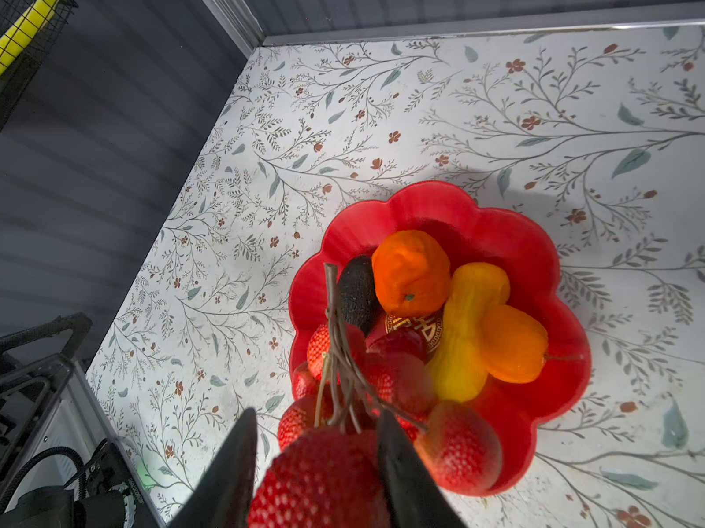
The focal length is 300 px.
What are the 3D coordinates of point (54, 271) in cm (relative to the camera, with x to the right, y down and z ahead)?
(-52.5, 1.3, 46.8)

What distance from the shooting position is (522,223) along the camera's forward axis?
26.0 cm

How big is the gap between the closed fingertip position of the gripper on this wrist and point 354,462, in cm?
2.6

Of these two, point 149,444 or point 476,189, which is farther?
point 149,444

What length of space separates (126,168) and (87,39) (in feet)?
0.619

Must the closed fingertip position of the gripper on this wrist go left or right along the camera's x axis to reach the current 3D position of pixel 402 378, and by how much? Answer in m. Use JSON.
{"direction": "right", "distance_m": 0.042}

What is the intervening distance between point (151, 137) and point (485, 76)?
0.566 meters

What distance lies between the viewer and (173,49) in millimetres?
513

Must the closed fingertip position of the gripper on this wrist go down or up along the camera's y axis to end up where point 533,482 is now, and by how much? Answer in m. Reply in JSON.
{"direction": "down", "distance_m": 0.112}

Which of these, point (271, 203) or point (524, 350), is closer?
point (524, 350)

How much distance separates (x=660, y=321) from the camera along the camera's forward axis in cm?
25.4

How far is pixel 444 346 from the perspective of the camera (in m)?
0.262

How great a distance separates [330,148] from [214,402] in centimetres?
37.0

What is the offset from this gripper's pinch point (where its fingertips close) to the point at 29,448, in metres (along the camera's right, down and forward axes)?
(-0.177, 0.053, 0.060)

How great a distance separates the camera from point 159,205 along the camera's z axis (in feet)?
1.901

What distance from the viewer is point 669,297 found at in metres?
0.255

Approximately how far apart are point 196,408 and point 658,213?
53.4 cm

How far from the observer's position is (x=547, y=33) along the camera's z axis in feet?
1.148

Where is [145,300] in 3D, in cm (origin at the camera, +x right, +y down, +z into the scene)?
(-38.0, 6.3, 50.5)

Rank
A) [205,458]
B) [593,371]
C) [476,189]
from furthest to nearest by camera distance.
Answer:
1. [205,458]
2. [476,189]
3. [593,371]

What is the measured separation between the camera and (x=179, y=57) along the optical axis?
524 mm

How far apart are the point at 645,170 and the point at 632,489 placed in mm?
235

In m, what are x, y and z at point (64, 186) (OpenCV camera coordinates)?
(-0.482, -0.122, 0.442)

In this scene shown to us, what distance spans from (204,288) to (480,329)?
15.63 inches

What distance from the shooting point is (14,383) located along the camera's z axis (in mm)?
150

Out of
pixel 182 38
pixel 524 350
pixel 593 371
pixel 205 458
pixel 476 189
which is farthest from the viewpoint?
pixel 182 38

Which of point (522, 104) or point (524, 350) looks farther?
point (522, 104)
